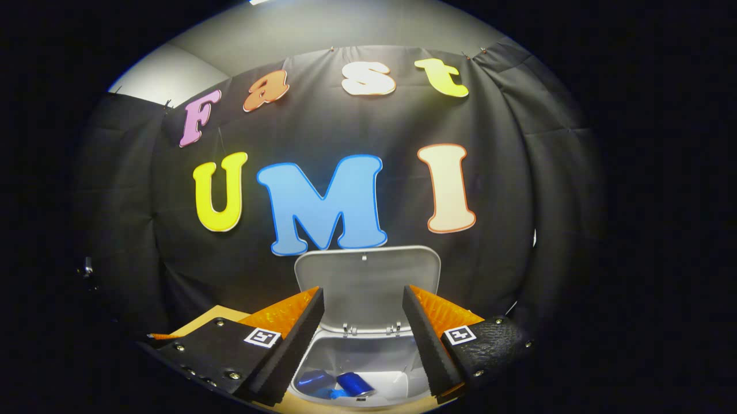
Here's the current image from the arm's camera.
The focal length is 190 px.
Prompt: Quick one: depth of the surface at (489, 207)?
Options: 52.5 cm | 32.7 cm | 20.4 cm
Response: 52.5 cm

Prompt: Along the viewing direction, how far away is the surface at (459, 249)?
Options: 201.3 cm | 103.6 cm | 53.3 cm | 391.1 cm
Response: 53.3 cm

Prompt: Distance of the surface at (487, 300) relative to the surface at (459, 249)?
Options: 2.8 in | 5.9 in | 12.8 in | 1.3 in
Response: 12.8 in

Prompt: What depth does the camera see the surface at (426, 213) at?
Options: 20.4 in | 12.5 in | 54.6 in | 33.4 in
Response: 20.4 in

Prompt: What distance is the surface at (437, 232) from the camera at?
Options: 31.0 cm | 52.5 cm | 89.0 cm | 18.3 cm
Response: 52.5 cm

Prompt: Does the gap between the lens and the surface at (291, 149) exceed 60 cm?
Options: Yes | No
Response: No

